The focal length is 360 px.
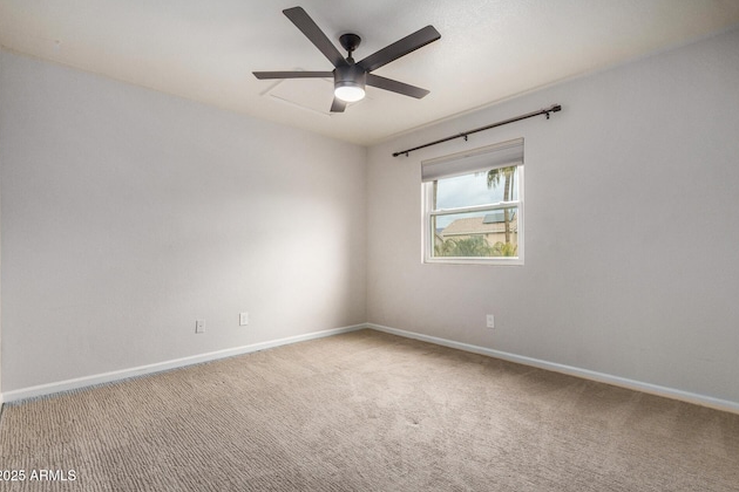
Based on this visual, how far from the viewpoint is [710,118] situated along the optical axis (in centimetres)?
238

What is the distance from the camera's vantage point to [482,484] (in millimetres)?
1578

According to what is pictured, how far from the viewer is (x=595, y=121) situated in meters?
2.84

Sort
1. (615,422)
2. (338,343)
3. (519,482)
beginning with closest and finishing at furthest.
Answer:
(519,482) < (615,422) < (338,343)

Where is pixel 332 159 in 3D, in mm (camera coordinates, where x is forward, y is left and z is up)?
(4434, 461, 1073)

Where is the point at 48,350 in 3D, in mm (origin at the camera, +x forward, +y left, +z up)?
(2582, 2341, -766)

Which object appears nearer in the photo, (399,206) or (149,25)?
(149,25)

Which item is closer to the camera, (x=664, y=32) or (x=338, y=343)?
(x=664, y=32)

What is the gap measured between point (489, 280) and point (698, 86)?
6.80ft

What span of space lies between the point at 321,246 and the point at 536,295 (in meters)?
2.40

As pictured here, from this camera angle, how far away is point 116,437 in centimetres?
197

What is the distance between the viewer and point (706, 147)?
2384 millimetres

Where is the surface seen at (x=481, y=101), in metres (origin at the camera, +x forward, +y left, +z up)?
(3.38, -1.06, 1.37)

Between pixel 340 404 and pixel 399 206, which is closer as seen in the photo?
pixel 340 404

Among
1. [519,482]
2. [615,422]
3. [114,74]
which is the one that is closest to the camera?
[519,482]

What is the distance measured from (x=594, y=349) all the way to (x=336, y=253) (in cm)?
284

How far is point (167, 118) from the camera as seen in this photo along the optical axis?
3158mm

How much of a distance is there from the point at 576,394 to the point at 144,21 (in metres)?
3.79

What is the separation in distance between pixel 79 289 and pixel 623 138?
14.1 feet

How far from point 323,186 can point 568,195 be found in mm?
2620

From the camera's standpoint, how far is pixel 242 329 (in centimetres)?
359

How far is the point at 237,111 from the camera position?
141 inches

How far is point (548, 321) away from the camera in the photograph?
3098mm
